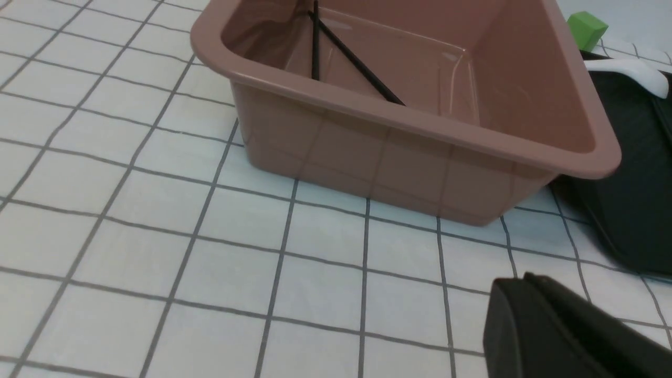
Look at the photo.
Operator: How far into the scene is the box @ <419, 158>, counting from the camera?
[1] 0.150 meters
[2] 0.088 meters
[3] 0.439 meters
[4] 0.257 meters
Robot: 4
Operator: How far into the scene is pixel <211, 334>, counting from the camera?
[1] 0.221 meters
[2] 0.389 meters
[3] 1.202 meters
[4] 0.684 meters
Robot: 1
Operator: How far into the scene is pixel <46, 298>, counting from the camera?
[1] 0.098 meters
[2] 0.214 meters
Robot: 2
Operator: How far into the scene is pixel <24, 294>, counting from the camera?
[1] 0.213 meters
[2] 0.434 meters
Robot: 1
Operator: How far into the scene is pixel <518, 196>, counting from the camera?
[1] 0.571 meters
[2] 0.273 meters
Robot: 2
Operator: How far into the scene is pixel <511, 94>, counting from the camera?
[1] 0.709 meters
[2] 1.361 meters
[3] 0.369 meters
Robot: 3
